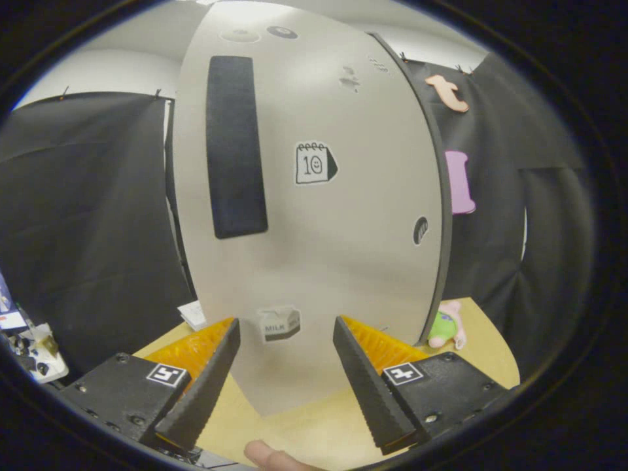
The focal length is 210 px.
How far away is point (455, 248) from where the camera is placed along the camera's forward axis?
78.0cm

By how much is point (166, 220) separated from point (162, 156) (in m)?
0.428

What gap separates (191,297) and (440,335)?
3.880 feet

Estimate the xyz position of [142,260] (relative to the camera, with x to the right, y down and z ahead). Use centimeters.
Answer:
(-81.1, 13.2, 77.8)

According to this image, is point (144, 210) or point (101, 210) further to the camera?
point (144, 210)

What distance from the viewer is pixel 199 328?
0.481 m

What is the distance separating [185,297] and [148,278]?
0.861 feet

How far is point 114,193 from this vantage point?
0.651 metres

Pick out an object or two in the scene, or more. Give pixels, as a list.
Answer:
- dark vertical slot handle (235, 147)
- calendar sticker (315, 163)
- milk carton sticker (279, 324)
- shoe cabinet door (314, 229)

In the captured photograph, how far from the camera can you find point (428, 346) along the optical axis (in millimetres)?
467

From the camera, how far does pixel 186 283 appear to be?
39.38 inches

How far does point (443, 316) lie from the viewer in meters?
0.475

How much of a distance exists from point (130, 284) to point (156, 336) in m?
0.352

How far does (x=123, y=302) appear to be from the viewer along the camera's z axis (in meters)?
0.650

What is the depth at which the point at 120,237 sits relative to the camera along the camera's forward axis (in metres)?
0.683

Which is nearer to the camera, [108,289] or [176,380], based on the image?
[176,380]

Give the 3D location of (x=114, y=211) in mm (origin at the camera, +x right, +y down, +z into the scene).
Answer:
(-895, -142, 654)

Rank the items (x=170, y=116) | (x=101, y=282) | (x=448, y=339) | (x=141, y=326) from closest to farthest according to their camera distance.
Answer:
(x=448, y=339) → (x=101, y=282) → (x=141, y=326) → (x=170, y=116)
